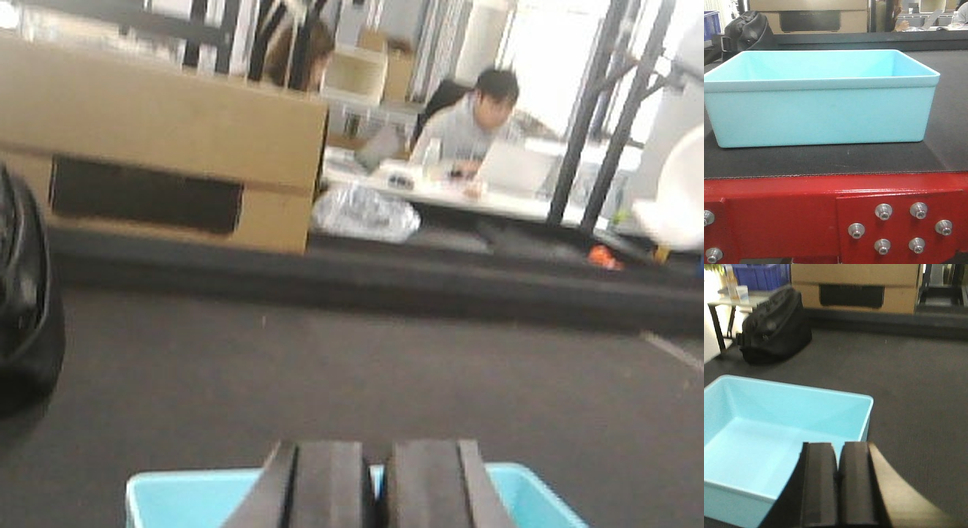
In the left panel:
Find out if the spot at pixel 187,311 is farther than 70 centimetres from the camera
Yes or no?
yes
For this photo, is the spot at pixel 119,233 or the spot at pixel 581,335 closer to the camera?
the spot at pixel 119,233
How do the spot at pixel 133,168 and the spot at pixel 416,294 compare, which is closer to the camera?
the spot at pixel 133,168
Looking at this photo, what's the depth of the spot at pixel 464,371 (centimetres)? Round it. Don't use digits.
one hundred one centimetres
The spot at pixel 254,132 — depth (centimetres)? Round it. Don't use digits.
one hundred three centimetres
